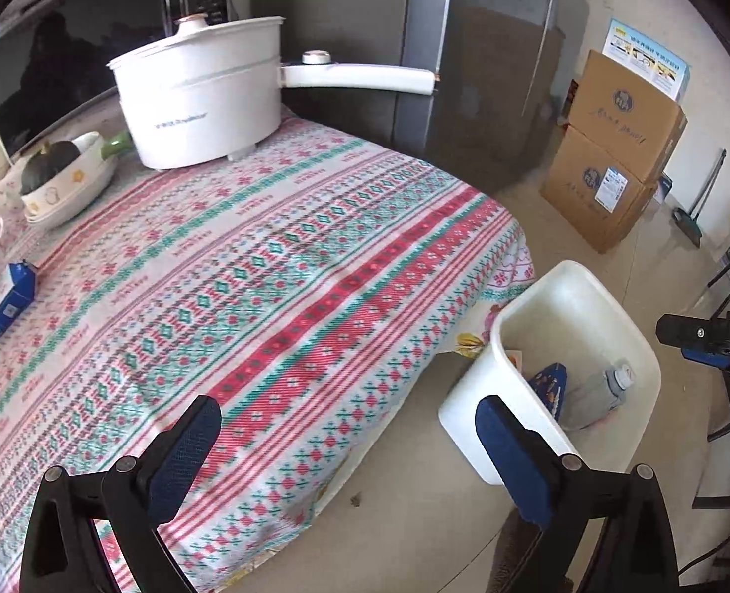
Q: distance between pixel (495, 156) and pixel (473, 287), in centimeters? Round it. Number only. 60
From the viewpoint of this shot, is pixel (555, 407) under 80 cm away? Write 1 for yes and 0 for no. 1
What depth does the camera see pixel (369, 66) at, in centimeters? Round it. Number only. 32
